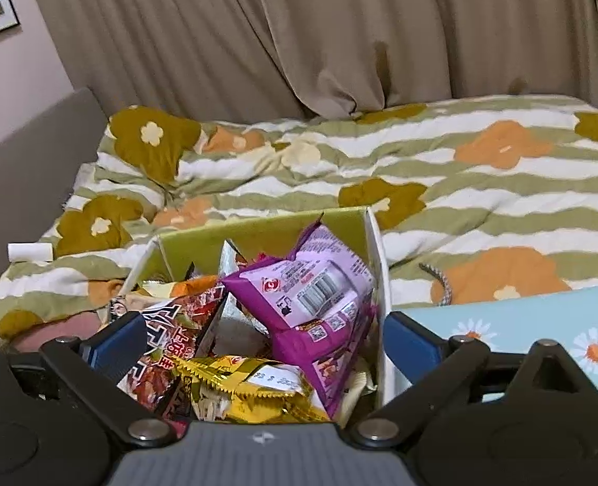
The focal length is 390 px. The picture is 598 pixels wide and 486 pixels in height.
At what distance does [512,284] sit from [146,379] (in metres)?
0.618

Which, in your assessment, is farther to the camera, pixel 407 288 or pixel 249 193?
pixel 249 193

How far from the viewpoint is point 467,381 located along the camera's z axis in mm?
76

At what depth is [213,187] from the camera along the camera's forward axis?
3.685 feet

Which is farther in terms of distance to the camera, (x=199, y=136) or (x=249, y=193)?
(x=199, y=136)

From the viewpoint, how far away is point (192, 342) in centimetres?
22.7

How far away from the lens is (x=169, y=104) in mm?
1488

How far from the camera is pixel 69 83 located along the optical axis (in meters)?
1.404

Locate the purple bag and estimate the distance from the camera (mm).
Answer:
(309, 300), 249 mm

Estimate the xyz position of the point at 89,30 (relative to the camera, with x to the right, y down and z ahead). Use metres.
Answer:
(-0.839, -0.872, 1.251)

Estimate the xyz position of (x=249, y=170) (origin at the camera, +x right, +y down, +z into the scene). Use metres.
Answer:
(-0.142, -0.208, 1.105)

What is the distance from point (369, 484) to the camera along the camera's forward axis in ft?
0.156

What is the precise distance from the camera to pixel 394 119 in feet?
3.616

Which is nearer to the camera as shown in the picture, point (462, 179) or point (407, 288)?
point (407, 288)

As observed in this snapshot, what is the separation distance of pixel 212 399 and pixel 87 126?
5.073 ft

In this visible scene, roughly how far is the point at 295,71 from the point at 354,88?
0.217m

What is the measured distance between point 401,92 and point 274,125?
481mm

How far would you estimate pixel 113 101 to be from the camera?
146.4 centimetres
